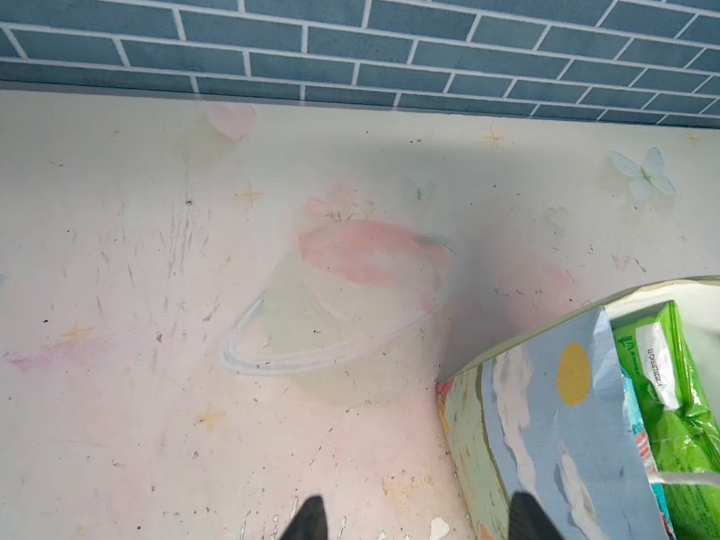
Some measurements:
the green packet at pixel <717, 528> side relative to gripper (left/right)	Right
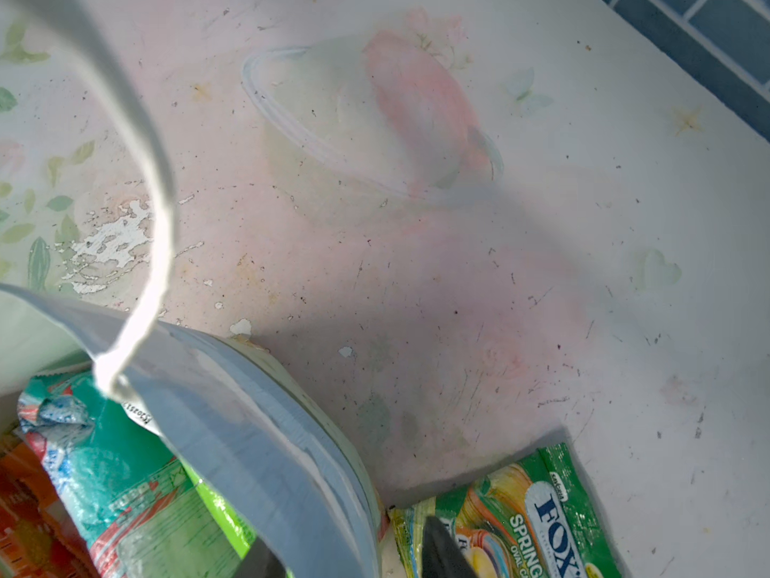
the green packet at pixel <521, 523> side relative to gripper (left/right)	Right
